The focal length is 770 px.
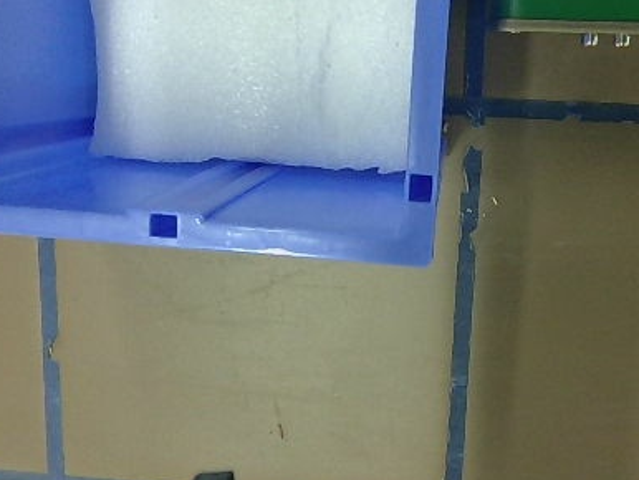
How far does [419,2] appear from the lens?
0.919 ft

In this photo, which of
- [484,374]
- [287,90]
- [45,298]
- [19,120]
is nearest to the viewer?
[19,120]

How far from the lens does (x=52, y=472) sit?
48.7 cm

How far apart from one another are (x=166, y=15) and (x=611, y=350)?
0.295m

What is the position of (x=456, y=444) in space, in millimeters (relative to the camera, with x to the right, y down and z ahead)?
(78, 117, 437)

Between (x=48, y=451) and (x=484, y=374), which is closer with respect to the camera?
(x=484, y=374)

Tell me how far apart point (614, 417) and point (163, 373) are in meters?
0.258

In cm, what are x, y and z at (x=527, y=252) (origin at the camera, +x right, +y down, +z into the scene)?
(11.1, 0.7, 40.2)

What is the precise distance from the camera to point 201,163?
1.343ft

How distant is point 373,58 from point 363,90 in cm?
1.7

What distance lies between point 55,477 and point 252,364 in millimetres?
145

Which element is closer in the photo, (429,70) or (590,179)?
(429,70)

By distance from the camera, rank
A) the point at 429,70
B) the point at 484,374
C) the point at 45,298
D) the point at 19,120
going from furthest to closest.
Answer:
the point at 45,298
the point at 484,374
the point at 19,120
the point at 429,70

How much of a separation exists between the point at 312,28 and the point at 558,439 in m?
0.262

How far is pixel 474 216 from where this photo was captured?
0.403 meters

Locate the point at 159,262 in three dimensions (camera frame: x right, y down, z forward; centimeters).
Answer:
(-8.8, 1.2, 44.1)

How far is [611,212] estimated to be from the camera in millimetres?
389

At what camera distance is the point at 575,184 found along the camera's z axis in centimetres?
38.9

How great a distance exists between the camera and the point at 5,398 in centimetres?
47.9

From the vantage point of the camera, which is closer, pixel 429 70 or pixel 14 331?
pixel 429 70

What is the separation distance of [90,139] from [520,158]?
22.6 centimetres

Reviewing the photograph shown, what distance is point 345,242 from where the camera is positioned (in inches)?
11.69

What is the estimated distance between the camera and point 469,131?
392mm
